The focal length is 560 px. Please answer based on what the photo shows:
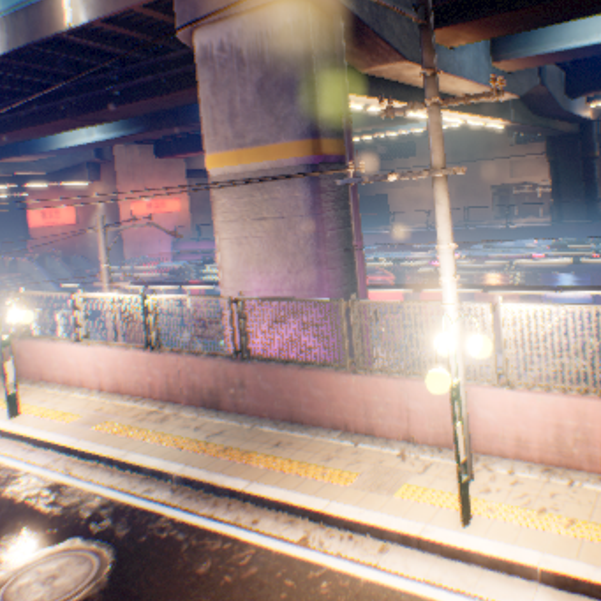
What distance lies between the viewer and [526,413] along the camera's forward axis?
25.5 ft

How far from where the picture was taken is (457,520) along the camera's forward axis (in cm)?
702

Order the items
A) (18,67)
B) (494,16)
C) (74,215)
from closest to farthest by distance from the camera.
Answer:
1. (494,16)
2. (18,67)
3. (74,215)

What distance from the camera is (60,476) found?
10.5 meters

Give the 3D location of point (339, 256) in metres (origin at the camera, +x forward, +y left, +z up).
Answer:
(11.87, -0.86, 0.99)

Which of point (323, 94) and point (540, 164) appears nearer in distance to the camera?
point (323, 94)

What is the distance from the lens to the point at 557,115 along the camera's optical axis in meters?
27.3

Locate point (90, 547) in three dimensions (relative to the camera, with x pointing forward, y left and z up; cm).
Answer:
(832, 256, -300)

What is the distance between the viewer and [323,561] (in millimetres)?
7145

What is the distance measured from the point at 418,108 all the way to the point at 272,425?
615 centimetres

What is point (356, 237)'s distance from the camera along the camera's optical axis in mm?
11808

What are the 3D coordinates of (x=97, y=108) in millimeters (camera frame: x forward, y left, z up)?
(21748, 7546, 7399)

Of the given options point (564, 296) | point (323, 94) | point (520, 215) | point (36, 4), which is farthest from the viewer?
point (520, 215)

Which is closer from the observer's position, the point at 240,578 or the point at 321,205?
the point at 240,578

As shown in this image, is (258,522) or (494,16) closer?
(258,522)

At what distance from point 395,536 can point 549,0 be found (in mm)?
11143

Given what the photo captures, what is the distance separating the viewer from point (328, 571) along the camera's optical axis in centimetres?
695

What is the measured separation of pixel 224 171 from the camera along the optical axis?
41.4 ft

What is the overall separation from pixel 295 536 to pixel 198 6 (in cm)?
1050

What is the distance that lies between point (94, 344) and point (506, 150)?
44404 millimetres

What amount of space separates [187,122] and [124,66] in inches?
253

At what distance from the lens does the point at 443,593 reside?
627cm

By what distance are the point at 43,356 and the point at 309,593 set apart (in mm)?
10818
